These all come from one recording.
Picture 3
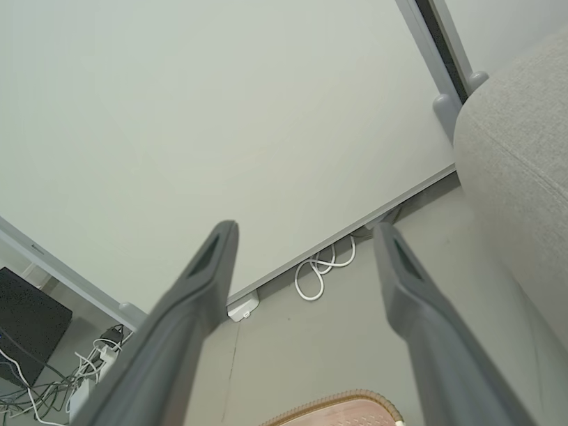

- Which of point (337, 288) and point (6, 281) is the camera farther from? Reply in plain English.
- Farther: point (6, 281)
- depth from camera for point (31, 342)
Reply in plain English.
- Around 1860 millimetres.
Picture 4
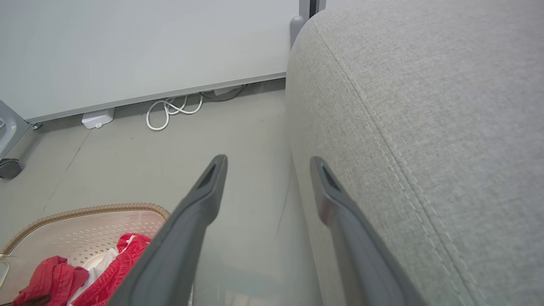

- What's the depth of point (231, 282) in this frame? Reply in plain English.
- 392 millimetres.
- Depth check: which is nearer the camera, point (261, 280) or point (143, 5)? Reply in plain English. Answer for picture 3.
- That's point (143, 5).
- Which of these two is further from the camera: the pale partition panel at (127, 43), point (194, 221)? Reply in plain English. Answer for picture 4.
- It's the pale partition panel at (127, 43).
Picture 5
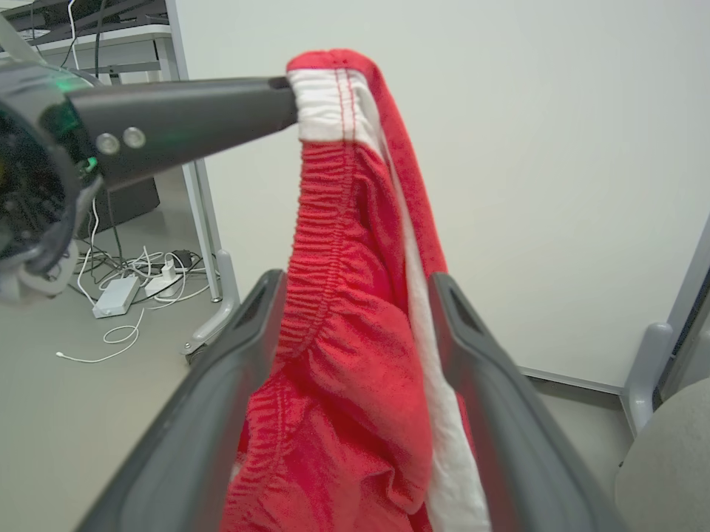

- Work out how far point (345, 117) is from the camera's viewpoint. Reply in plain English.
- It's roughly 103 millimetres from the lens.
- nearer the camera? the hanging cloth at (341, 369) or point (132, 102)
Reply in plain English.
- Pretty sure it's point (132, 102).
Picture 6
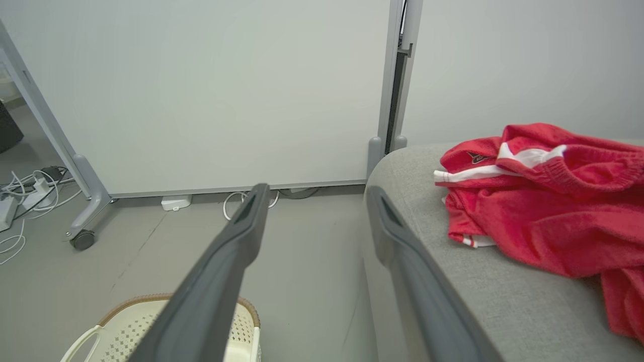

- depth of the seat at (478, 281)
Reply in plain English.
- The seat at (478, 281) sits about 240 millimetres away.
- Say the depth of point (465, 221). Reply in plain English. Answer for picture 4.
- Depth: 100 millimetres.
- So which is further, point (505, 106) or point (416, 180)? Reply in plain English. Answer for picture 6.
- It's point (505, 106).
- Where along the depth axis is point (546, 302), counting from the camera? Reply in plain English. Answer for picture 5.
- I'd estimate 682 millimetres.
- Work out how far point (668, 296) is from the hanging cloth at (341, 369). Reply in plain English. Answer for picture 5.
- approx 723 millimetres
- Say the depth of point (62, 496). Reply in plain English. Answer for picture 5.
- It's roughly 627 millimetres from the lens.
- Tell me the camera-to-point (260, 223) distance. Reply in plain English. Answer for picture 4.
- 459 millimetres.
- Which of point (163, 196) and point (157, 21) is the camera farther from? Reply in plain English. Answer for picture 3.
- Looks like point (163, 196).
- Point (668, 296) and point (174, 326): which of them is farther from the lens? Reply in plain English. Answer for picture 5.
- I think point (174, 326).
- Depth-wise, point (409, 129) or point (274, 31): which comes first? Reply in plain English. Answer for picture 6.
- Point (274, 31) is nearer the lens.
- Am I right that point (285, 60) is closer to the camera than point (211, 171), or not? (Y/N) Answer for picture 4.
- N.
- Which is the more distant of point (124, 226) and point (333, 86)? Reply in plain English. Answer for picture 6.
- Point (124, 226) is deeper.
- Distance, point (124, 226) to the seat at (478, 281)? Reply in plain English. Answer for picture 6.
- It's about 1023 millimetres.
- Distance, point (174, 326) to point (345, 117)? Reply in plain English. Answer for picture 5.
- Close to 1138 millimetres.
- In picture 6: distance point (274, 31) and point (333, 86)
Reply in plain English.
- They're about 199 millimetres apart.
